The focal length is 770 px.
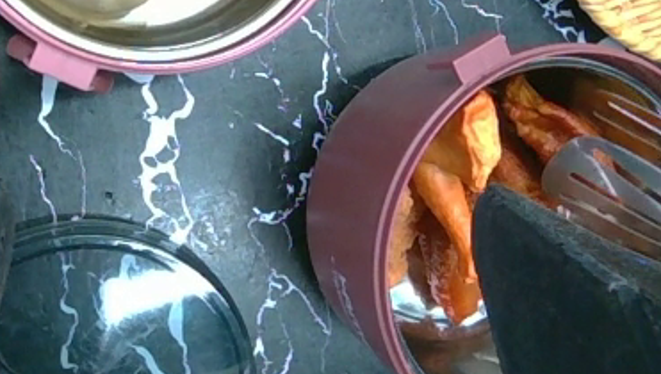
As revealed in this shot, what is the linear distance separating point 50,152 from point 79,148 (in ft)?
0.037

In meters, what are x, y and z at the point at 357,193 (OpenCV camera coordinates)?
(0.009, 0.002, 0.281)

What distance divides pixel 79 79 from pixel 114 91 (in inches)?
2.66

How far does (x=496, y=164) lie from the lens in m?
0.287

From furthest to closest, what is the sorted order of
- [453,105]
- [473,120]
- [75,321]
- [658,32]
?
[658,32] > [75,321] > [473,120] > [453,105]

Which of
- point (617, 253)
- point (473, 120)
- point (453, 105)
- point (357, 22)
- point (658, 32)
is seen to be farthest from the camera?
point (658, 32)

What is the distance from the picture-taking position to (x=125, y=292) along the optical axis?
32.0cm

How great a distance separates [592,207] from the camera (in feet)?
0.993

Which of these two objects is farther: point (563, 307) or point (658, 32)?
point (658, 32)

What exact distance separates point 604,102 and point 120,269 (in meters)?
0.205

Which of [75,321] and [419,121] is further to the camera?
[75,321]

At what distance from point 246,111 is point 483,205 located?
0.630 feet

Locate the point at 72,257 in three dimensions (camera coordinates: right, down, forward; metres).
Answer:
(-0.105, 0.029, 0.310)

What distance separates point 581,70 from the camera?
293 millimetres

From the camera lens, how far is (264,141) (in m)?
0.331

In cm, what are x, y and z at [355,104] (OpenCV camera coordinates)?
(0.9, -3.3, 30.7)

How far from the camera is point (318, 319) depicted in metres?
0.355

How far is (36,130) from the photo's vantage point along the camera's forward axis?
0.973ft

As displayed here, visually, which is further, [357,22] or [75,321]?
[357,22]

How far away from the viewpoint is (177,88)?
31.3 cm

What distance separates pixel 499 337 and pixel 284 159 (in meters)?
0.205

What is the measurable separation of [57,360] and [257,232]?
0.098m

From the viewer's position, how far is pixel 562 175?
1.031ft
